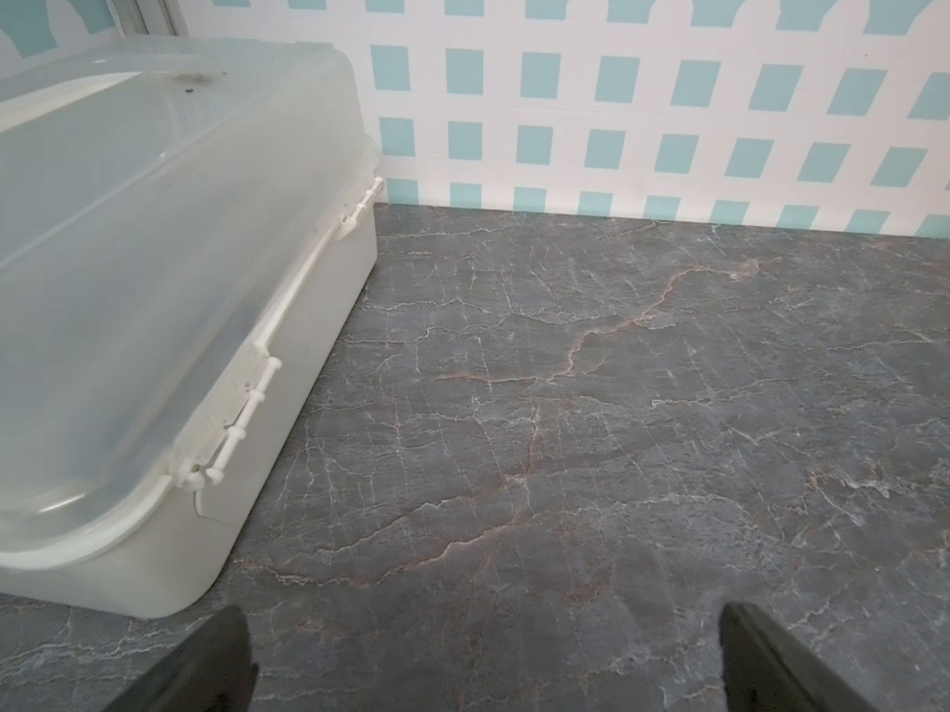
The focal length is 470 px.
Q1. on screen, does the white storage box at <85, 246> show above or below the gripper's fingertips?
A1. above

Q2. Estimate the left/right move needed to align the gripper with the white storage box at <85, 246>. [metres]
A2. left by 0.106 meters

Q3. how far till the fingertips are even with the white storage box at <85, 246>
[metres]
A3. 0.065 meters

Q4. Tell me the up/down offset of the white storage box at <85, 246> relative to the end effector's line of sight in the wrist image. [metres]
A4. up by 0.058 meters

